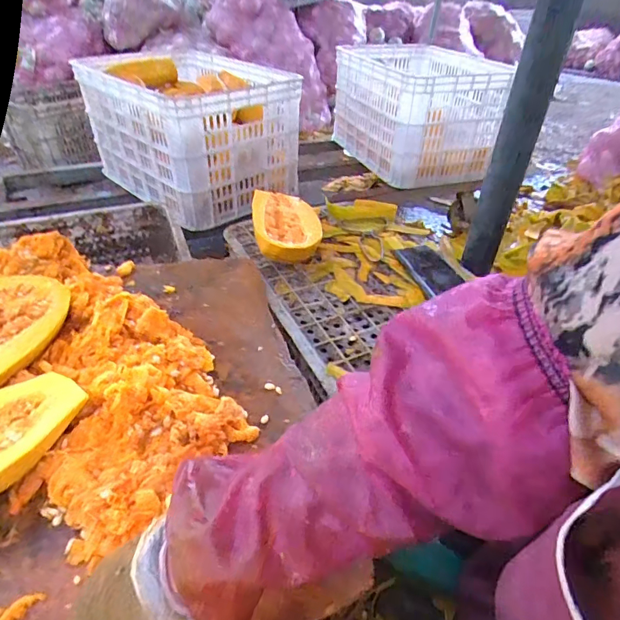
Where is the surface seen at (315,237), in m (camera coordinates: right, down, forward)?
(0.009, -0.122, 0.716)

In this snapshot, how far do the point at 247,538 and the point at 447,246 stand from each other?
0.65 metres

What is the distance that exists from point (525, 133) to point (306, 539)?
63.3cm

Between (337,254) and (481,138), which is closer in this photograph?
(337,254)

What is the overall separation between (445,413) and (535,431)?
0.04 m

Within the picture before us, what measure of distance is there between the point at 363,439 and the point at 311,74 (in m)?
2.17

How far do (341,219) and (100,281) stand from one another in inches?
17.88

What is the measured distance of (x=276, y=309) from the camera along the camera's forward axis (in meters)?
0.65

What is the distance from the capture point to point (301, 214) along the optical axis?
77.3 centimetres

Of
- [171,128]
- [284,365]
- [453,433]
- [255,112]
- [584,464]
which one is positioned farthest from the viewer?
[255,112]

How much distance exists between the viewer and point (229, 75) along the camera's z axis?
1091mm

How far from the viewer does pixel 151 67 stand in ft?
3.29

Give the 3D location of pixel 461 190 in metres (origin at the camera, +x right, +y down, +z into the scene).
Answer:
(0.456, -0.360, 1.283)

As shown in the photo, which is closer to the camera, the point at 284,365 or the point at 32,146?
the point at 284,365

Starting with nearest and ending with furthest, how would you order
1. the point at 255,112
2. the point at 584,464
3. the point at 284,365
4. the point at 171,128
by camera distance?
1. the point at 584,464
2. the point at 284,365
3. the point at 171,128
4. the point at 255,112

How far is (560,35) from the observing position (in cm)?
57.3

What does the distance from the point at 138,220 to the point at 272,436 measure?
0.67 meters

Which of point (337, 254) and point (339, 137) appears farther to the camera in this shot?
point (339, 137)

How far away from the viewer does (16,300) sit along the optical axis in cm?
50.4

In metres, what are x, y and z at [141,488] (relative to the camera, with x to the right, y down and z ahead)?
(-0.146, 0.155, 0.370)

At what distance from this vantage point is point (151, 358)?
473 mm

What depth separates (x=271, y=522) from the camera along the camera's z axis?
23.5 centimetres

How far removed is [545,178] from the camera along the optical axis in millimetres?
1700
